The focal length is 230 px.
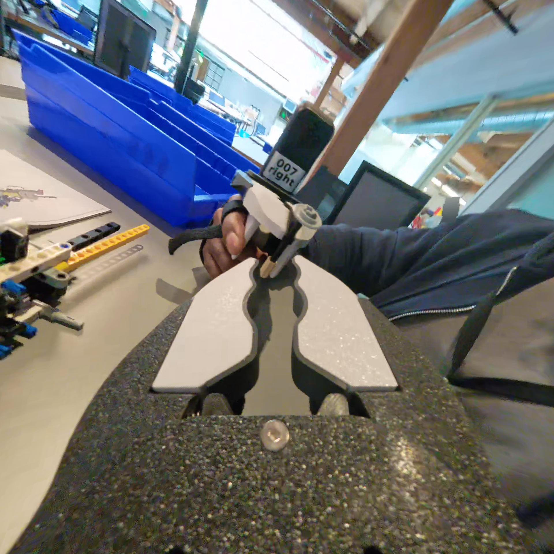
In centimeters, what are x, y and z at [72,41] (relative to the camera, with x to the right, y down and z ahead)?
(-155.2, -179.4, 176.7)

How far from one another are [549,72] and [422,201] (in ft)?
8.067

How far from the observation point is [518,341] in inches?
8.94

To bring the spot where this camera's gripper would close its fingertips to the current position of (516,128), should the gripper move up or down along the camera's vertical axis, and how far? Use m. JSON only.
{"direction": "up", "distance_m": 1.768}

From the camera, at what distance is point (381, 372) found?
6.7 cm

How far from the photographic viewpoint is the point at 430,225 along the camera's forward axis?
2.593 meters

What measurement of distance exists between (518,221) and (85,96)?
0.586 metres

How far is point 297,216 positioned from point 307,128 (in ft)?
0.475

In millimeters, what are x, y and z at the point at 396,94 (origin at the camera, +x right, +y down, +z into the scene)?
(2360, -3613, 4608)

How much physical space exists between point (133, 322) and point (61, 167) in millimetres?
262

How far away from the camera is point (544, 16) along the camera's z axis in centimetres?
216.0

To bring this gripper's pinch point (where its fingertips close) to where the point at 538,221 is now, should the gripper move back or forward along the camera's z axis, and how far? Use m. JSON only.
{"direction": "forward", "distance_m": 0.162}

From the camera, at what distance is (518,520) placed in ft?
0.530

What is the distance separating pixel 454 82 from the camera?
9.851ft

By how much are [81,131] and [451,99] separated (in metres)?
4.099

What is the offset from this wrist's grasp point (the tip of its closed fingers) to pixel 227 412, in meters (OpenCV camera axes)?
(-0.011, 0.043, -0.087)

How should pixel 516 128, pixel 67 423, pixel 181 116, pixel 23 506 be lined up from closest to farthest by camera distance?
1. pixel 23 506
2. pixel 67 423
3. pixel 181 116
4. pixel 516 128

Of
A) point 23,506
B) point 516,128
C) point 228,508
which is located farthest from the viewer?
point 516,128

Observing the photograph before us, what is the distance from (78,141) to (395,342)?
45.0 cm

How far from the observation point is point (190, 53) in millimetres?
1231

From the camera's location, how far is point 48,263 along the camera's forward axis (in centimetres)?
14.7

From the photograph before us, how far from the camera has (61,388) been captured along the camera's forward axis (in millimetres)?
133

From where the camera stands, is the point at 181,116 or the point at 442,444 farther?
the point at 181,116

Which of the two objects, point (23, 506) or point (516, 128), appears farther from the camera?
point (516, 128)

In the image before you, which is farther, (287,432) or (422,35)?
(422,35)

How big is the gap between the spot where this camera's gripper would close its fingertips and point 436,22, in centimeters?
201.3

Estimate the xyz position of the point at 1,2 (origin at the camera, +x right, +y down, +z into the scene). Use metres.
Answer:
(-0.563, -0.562, 0.475)
